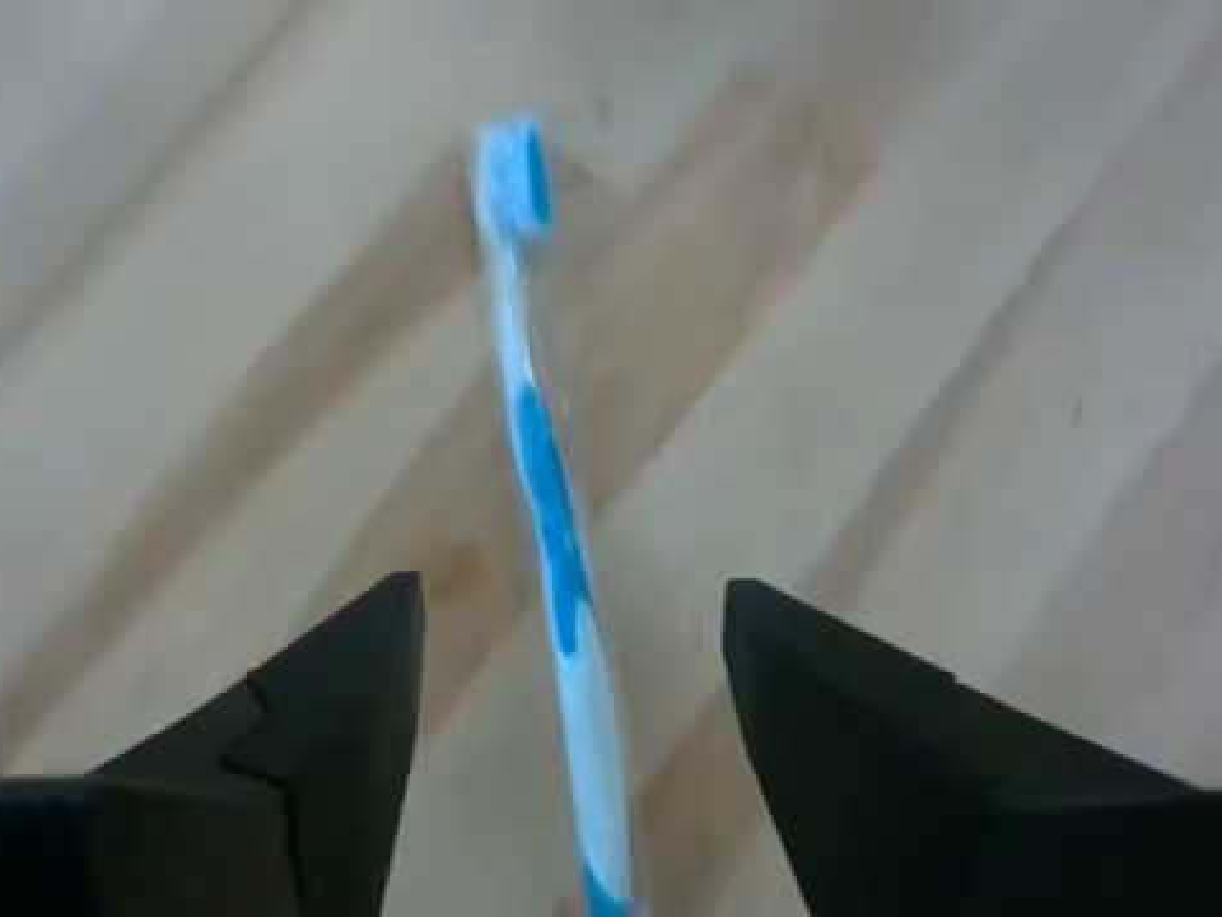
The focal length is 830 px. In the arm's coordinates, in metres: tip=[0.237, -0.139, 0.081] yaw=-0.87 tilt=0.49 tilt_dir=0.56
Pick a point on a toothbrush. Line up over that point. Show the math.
Toothbrush: at (510, 166)
Spot straight below the gripper: (518, 599)
Error right in the image ≈ -0.002 m
Error up in the image ≈ 0.103 m
Image right, in the arm's axes = (cos(yaw), sin(yaw)) = (cos(-0.87), sin(-0.87)) = (0.645, -0.764)
Image up, in the arm's axes = (-sin(yaw), cos(yaw)) = (0.764, 0.645)
Move = error right × image right + error up × image up = -0.002 × (0.645, -0.764) + 0.103 × (0.764, 0.645) = (0.077, 0.068) m
Target = tip + move = (0.237, -0.139) + (0.077, 0.068) = (0.314, -0.071) m
Length of the move = √(0.077² + 0.068²) = 0.103 m
Lined up before the move (within 0.02 m)? 0.103 ≥ 0.02, so no
